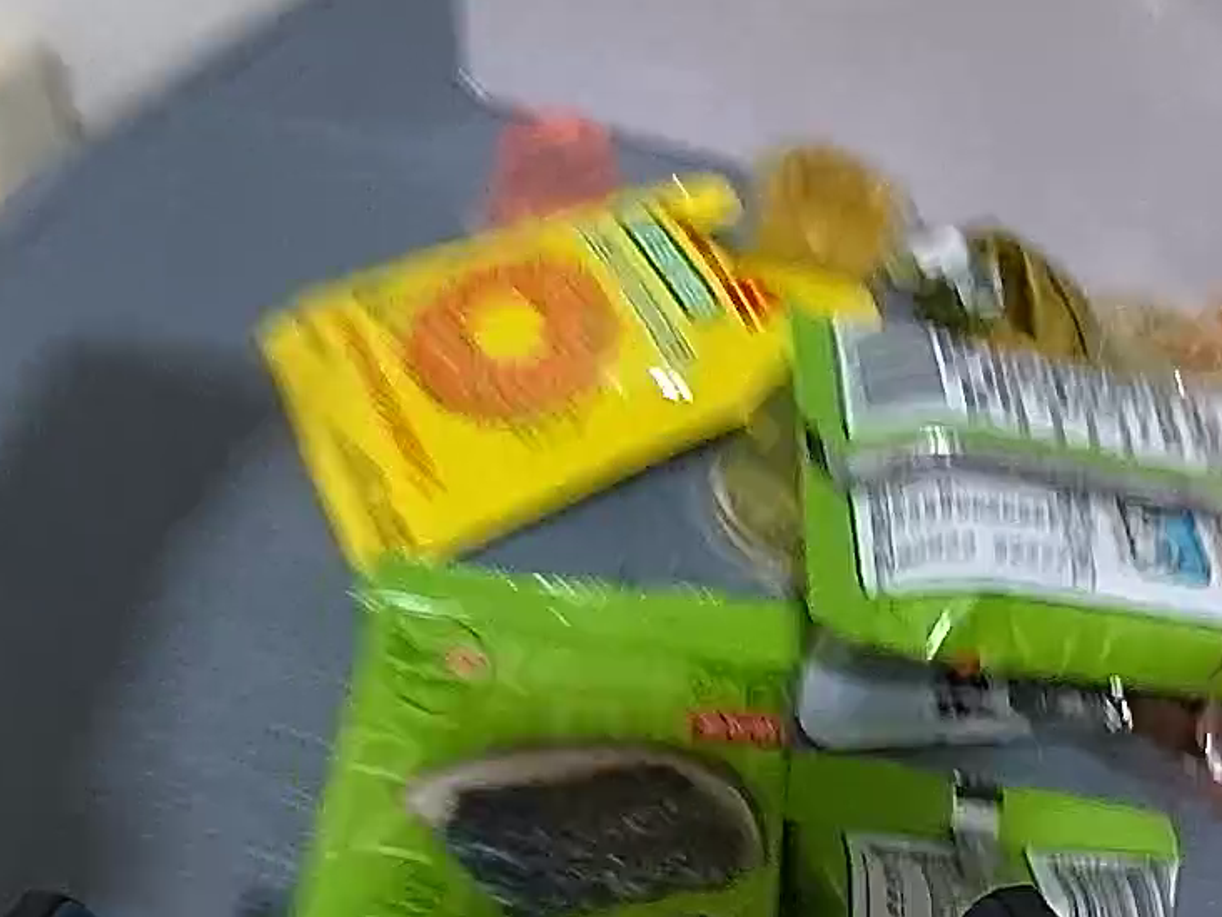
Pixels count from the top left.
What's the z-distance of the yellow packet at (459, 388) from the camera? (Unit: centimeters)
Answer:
The yellow packet at (459, 388) sits about 21.7 centimeters away.
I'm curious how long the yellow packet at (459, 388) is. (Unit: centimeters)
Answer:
10.8 centimeters or so.
